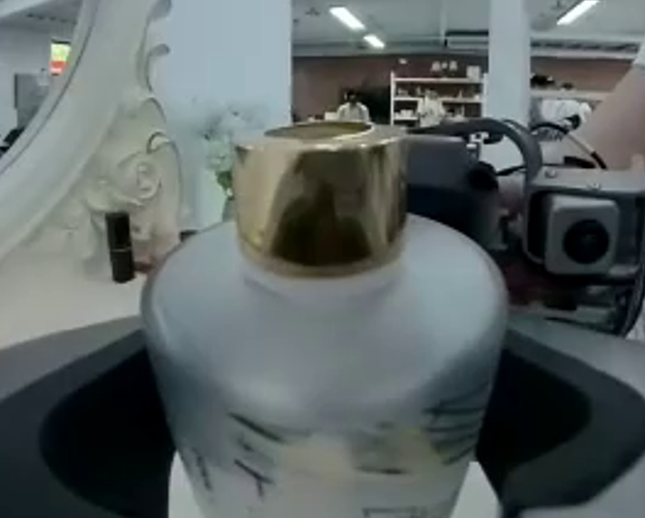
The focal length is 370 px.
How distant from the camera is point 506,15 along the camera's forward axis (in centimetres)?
198.2

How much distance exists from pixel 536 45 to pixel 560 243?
18.042 ft

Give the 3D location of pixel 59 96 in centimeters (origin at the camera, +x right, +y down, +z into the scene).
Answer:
(-26.5, -14.4, 29.5)

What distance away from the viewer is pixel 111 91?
324 mm

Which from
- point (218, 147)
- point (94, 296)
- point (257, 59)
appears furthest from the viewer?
point (257, 59)

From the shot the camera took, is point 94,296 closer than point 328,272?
No

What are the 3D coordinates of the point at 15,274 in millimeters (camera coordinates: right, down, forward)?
(-275, 33, 290)

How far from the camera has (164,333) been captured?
8.2cm

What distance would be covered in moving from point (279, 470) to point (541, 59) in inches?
220.91

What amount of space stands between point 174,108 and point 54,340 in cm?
44.8

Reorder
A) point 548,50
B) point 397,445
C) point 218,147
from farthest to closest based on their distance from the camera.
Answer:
point 548,50 > point 218,147 > point 397,445

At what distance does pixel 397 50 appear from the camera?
412.8cm

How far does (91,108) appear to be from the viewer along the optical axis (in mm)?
311

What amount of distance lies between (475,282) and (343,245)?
0.036 m

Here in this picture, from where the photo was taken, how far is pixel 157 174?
0.419m

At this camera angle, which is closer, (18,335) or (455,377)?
(455,377)

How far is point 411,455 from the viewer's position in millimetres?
80

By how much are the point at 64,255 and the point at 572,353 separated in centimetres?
40.8

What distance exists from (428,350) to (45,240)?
1.210 ft

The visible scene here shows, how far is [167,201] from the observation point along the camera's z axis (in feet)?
1.457

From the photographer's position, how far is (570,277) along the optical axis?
0.428 feet

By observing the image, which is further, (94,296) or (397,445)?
(94,296)

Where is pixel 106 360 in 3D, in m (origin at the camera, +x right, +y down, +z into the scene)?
(-0.048, 0.025, 0.081)
